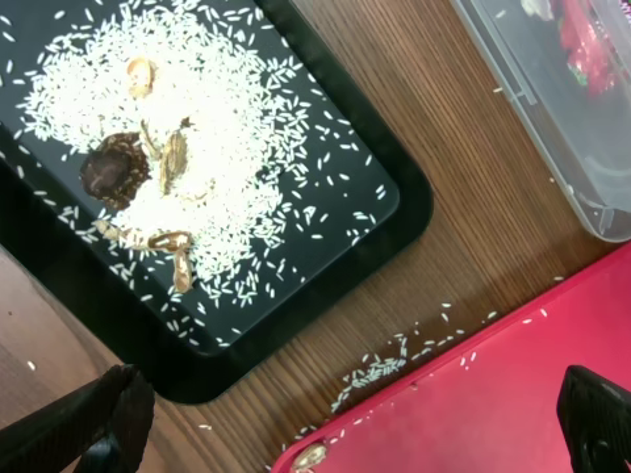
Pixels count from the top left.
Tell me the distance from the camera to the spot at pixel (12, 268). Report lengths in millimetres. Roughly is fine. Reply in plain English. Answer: Depth: 272 mm.
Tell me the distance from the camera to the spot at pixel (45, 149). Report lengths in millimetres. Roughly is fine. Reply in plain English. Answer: Depth: 256 mm.
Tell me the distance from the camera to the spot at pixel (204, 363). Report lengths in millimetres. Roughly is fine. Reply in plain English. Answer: Depth: 275 mm.
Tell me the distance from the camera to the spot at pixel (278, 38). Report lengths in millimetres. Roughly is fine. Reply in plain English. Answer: Depth: 240 mm.
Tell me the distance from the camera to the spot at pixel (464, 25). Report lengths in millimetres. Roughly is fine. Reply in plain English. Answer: Depth: 242 mm.
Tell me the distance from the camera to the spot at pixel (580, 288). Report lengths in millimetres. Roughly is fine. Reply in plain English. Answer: Depth: 270 mm.
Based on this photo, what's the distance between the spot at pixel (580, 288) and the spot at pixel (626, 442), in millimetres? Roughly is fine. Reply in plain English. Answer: Around 238 mm.
